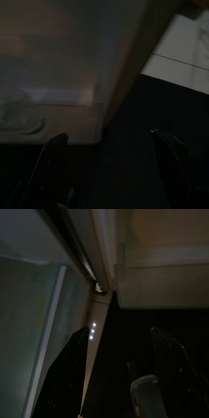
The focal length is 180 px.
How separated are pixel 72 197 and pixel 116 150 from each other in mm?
151

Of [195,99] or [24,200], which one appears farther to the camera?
[195,99]

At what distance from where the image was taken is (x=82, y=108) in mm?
321

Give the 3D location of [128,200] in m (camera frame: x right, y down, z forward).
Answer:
(0.058, 0.227, 0.418)

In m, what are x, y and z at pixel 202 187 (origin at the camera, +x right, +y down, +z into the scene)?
(0.037, 0.031, 0.068)

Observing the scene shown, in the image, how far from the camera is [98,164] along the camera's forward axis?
430 mm

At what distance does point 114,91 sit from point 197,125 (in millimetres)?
375

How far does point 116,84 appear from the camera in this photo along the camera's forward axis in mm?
200

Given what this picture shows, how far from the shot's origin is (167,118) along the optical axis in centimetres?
48.9

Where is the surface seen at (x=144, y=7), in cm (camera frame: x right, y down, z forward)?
(2.5, -6.1, 11.0)

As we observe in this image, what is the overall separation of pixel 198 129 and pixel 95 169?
29.9cm

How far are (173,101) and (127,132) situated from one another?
0.535 feet

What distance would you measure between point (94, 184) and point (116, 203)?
6.6 cm

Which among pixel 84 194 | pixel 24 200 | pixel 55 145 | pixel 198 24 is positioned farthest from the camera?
pixel 198 24

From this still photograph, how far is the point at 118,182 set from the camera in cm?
42.6

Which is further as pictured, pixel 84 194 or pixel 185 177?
pixel 84 194

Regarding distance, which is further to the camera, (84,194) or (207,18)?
(207,18)

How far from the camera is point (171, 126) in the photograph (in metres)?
0.484

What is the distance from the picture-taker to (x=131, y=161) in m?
0.443

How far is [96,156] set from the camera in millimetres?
435

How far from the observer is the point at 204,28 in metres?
0.575

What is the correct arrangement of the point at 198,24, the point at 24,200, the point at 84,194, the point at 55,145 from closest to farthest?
the point at 24,200
the point at 55,145
the point at 84,194
the point at 198,24

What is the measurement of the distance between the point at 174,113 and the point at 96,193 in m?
0.294
